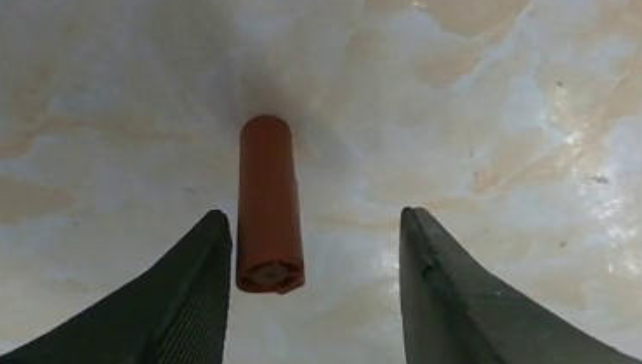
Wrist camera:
### How far away does the surface at 535,52 sit from the point where this was shot?
A) 5.9 inches B) 26.1 inches C) 54.7 inches D) 12.5 inches
A

### The surface at 613,312 is further than the surface at 174,233 by how much?
A) 0.6 inches B) 0.4 inches C) 1.2 inches D) 0.8 inches
C

### I'd like to know which is nearer the camera: the surface at 424,331 or the surface at 601,257.
A) the surface at 601,257 B) the surface at 424,331
B

